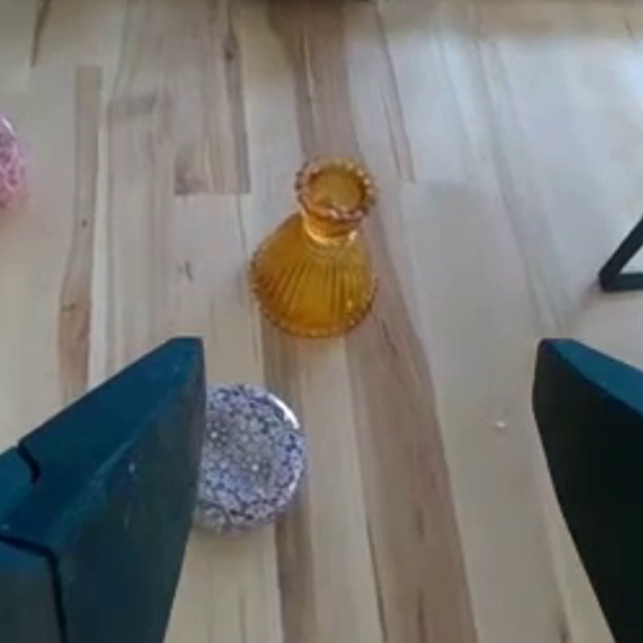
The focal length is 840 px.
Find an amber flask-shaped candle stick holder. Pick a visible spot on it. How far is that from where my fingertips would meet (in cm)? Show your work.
Where the fingertips would meet: pixel (386, 367), depth ≈ 10.9 cm
Amber flask-shaped candle stick holder: pixel (308, 267), depth ≈ 42.6 cm
Forward = object depth − fingertip depth = 42.6 − 10.9 = 31.7 cm
Right of the fingertips ≈ -0.9 cm
Down from the fingertips ≈ 0.3 cm
Distance = √(forward² + right² + down²) = √(31.7² + (-0.9)² + 0.3²) = 31.7 cm
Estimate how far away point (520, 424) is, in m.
0.431
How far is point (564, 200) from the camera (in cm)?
51.1
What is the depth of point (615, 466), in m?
0.084
